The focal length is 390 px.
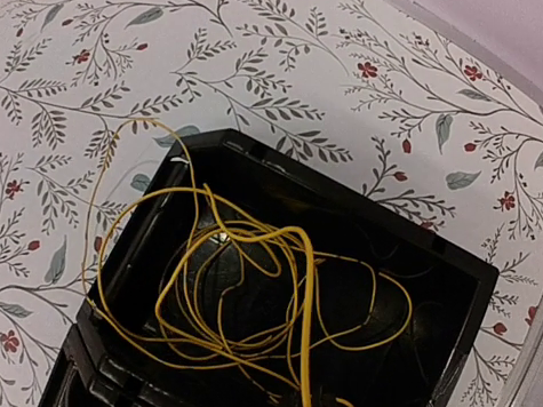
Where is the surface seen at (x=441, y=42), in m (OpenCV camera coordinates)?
(0.139, -0.134, 0.283)

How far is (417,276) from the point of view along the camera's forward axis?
0.184 metres

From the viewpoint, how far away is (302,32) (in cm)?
27.9

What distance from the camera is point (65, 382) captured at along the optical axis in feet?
0.581

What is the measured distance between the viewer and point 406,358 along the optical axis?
0.194 metres

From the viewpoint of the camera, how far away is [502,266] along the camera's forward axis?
235mm

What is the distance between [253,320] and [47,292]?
13.7cm

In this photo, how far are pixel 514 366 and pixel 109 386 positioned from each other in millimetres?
254

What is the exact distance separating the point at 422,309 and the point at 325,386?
72 mm

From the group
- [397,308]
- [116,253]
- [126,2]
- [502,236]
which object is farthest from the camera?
[126,2]

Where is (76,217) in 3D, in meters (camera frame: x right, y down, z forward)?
(-0.130, 0.009, 0.237)

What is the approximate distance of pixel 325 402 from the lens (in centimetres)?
8.3

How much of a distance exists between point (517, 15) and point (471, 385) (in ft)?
0.959

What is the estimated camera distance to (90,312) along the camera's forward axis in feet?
0.583

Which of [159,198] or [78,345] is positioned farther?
[159,198]

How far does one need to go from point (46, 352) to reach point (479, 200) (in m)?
0.312

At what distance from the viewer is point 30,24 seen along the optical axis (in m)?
0.279

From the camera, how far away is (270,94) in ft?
0.863

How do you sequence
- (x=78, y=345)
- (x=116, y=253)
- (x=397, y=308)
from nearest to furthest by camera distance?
(x=78, y=345) < (x=116, y=253) < (x=397, y=308)

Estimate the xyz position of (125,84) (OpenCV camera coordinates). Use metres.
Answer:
(-0.108, -0.087, 0.263)

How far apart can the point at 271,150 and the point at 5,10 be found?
0.327 metres

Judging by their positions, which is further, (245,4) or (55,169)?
(245,4)

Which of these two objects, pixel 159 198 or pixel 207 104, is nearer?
pixel 159 198
